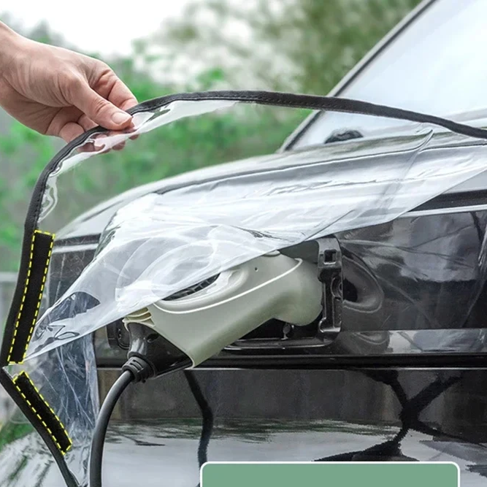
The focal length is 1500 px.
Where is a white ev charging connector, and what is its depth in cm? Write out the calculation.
Pixel: (235, 305)
Edge pixels: (128, 330), (318, 280)
Span in pixels = √((318 − 128)² + (330 − 280)²) = 196 px
Real span ≈ 19.1 cm
Distance = focal length × real span / span in pixels = 1500 × 19.1 / 196 = 146.2 cm
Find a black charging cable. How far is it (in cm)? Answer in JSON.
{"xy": [101, 427], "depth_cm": 145.6}
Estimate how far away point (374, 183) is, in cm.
150.4
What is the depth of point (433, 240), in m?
1.457
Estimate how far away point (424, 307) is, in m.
1.459
